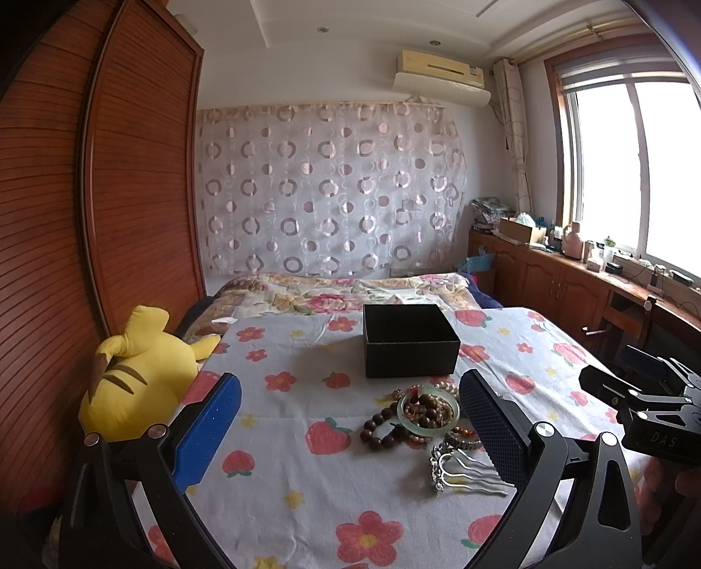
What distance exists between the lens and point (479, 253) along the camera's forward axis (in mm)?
2121

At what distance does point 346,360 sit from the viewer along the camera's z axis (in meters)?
0.40

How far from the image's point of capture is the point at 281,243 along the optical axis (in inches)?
84.54

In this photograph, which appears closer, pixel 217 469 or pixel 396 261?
pixel 217 469

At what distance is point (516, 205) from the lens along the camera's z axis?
190.9cm

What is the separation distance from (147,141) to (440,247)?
224.7 cm

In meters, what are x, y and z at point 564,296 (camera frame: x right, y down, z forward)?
(1.262, -0.010, 1.226)

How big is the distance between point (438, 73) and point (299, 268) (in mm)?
2094

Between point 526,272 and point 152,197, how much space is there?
6.986 feet

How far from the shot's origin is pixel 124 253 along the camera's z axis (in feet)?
2.08

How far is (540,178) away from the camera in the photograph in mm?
1667

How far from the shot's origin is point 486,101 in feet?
5.64

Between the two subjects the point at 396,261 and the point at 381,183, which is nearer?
the point at 381,183

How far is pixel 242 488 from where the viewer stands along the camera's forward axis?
19.1cm

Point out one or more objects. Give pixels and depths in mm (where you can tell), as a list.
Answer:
- yellow plush toy (136,376): 445 mm
- black open box (409,339)
- pale green jade bangle (426,409)
- wooden wardrobe (131,175)
- dark wooden bead bracelet (381,427)
- wooden counter (591,280)

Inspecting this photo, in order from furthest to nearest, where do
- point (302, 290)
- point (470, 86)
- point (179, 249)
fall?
1. point (470, 86)
2. point (302, 290)
3. point (179, 249)

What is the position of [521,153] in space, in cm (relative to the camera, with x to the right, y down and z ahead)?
(144.3, -121.4, 169.4)

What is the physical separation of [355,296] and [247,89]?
1.97 m
